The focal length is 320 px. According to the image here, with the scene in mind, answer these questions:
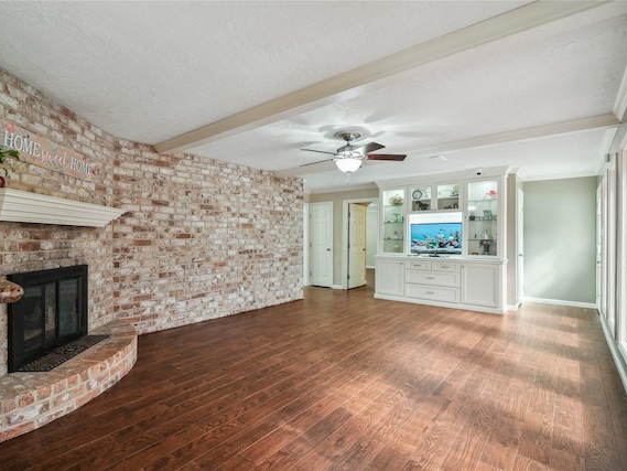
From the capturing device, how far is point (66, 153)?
2832 millimetres

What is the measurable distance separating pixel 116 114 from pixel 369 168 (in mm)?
3700

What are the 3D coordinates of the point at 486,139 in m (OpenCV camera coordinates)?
(1.95, -1.08, 3.63)

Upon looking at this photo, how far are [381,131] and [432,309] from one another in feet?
11.2

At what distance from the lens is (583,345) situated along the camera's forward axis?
3765mm

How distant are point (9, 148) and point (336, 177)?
4858 mm

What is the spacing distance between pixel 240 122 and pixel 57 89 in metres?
1.46

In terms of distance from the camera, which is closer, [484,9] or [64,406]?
[484,9]

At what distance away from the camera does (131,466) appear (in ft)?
5.63

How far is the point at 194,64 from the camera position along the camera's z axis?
2.16 m

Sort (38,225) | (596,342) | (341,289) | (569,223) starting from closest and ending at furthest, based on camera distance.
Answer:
(38,225) < (596,342) < (569,223) < (341,289)

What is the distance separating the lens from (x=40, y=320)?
2.56 metres

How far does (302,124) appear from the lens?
3275 millimetres

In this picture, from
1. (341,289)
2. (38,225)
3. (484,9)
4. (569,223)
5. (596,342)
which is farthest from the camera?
(341,289)

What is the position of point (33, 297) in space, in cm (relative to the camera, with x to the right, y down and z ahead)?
(-224, 49, 249)

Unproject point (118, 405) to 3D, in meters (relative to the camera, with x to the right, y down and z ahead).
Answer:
(-1.45, 1.26, 2.32)

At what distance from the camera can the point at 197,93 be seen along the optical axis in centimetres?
259

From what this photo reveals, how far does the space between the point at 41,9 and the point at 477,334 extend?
4.97 metres

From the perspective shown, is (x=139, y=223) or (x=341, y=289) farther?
(x=341, y=289)

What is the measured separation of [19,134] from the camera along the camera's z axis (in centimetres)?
230

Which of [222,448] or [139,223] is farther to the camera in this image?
[139,223]

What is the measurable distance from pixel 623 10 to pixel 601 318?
4933 mm

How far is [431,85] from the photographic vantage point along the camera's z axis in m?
2.47
